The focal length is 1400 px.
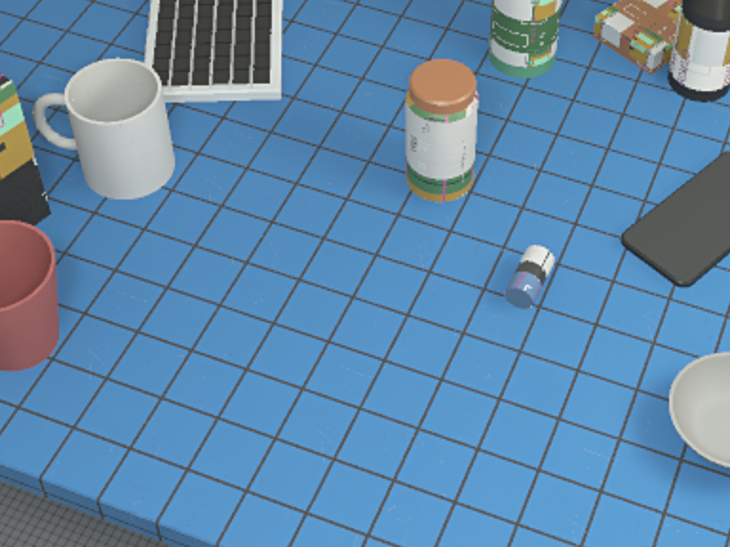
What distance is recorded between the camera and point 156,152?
1225 millimetres

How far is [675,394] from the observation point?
42.29 inches

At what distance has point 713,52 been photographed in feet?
4.13

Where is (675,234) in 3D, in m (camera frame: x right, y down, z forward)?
(0.269, -0.033, 1.198)

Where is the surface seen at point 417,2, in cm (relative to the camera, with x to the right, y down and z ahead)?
(5.3, -27.5, 140.8)

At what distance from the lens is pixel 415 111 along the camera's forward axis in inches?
45.69

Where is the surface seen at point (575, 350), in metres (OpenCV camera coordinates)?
(0.171, 0.063, 1.135)

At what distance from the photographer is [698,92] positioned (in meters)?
1.30

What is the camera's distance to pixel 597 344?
113.8 cm

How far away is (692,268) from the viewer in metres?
1.17

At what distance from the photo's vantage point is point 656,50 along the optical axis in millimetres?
1316

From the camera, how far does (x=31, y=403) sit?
3.662ft
